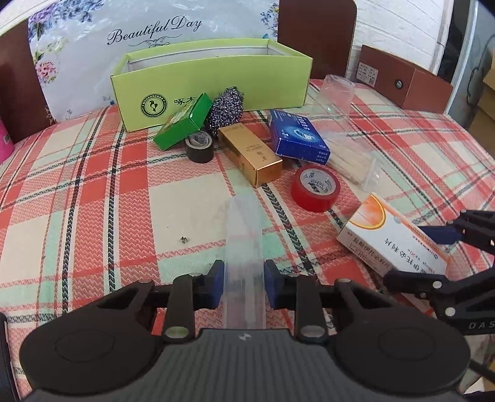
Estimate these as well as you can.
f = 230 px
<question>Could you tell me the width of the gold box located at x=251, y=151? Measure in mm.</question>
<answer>38 mm</answer>
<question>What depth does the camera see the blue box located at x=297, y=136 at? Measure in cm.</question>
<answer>22.3 cm</answer>
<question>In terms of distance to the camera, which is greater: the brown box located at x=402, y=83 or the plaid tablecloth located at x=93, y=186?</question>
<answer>the brown box</answer>
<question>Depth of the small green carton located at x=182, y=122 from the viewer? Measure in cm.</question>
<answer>22.0 cm</answer>
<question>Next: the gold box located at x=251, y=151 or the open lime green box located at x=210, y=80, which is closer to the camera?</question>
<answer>the gold box</answer>
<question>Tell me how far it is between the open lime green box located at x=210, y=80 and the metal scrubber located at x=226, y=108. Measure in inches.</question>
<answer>1.9 in</answer>
